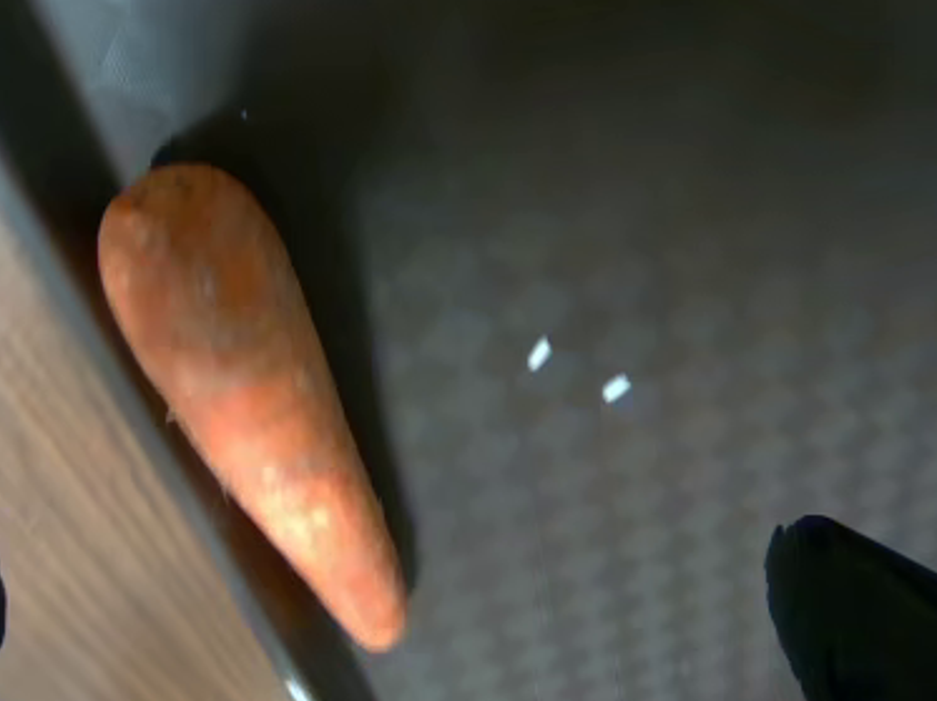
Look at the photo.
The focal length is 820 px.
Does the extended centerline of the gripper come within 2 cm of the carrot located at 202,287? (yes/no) no
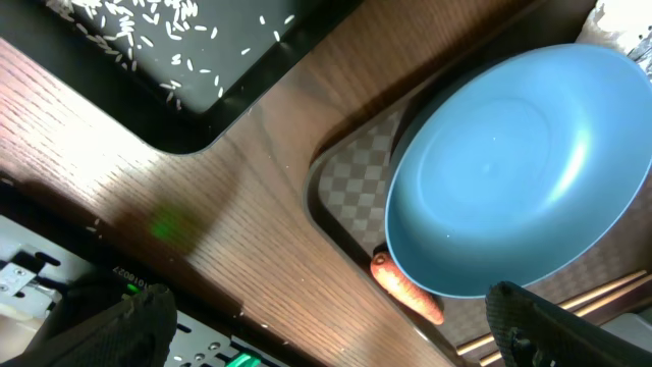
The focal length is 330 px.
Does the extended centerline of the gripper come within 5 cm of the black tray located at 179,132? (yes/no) no
